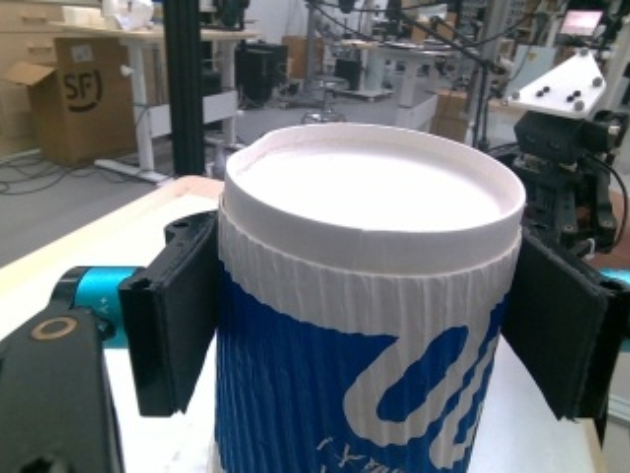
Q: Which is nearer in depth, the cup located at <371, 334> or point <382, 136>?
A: The cup located at <371, 334> is the nearer one.
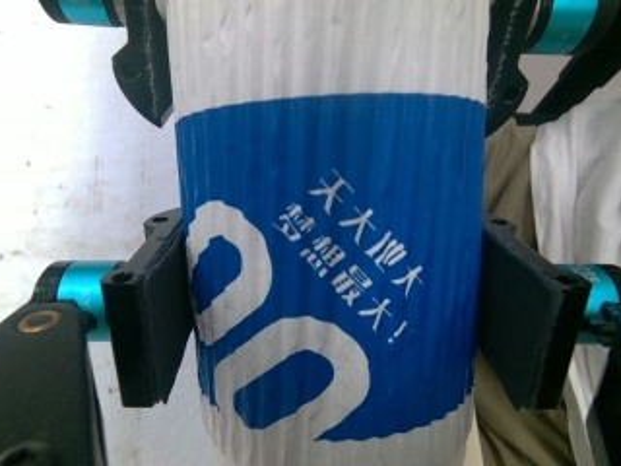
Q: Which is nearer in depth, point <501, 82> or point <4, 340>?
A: Point <4, 340> is the nearer one.
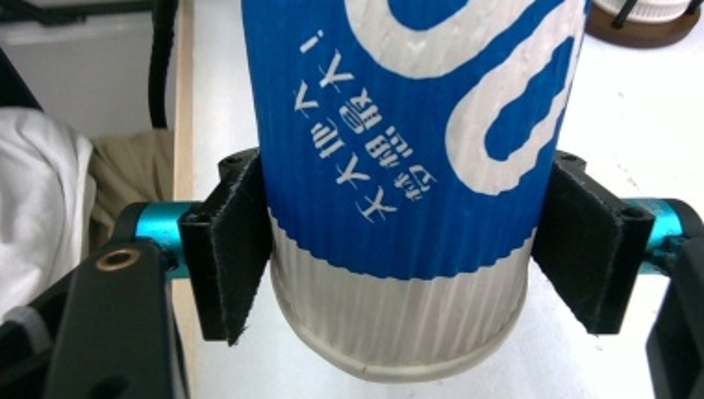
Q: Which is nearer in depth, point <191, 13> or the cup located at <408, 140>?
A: The cup located at <408, 140> is the nearer one.
